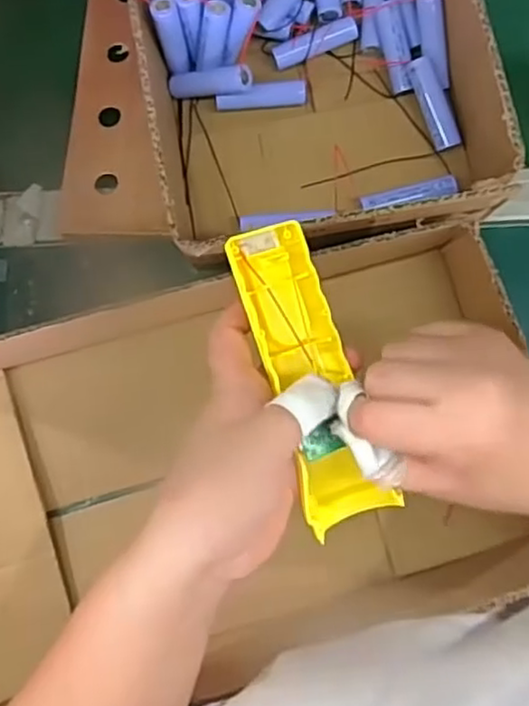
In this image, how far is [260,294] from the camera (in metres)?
0.353

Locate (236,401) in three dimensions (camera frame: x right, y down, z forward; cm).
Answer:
(-1.3, 1.9, 32.8)

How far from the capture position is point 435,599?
43.3cm

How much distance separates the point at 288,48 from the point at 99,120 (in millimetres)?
153

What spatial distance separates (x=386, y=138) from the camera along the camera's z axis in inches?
18.34

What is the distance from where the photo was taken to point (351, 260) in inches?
16.25

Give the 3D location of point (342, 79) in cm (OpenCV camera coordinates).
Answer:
(5.9, -20.7, 47.5)

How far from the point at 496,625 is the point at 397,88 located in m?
0.336

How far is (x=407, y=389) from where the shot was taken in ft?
1.024

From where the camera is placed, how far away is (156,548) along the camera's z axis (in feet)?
1.036

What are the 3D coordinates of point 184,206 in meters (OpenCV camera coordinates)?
(-0.056, -0.106, 0.463)

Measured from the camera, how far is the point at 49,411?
1.565 ft

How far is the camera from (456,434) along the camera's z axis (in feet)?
0.986

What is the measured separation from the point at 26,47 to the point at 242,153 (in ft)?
1.174

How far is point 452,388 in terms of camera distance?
0.995 ft
